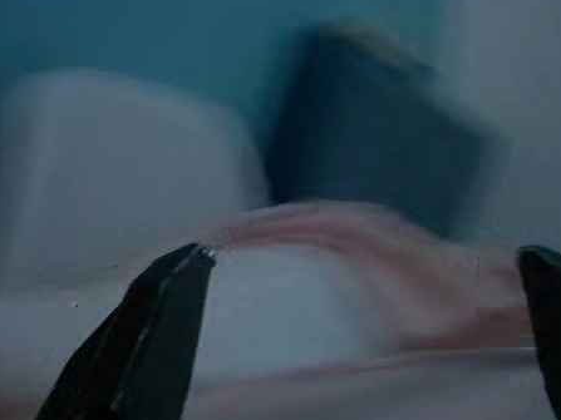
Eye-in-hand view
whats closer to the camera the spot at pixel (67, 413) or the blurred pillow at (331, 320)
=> Should be the spot at pixel (67, 413).
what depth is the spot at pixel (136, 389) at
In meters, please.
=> About 0.075 m from the camera.
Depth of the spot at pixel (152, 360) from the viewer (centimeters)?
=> 8.1 cm, roughly.
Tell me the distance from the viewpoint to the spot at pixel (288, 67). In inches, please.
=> The spot at pixel (288, 67) sits about 29.2 in away.
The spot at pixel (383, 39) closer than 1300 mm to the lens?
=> yep
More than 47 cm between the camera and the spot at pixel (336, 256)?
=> nope
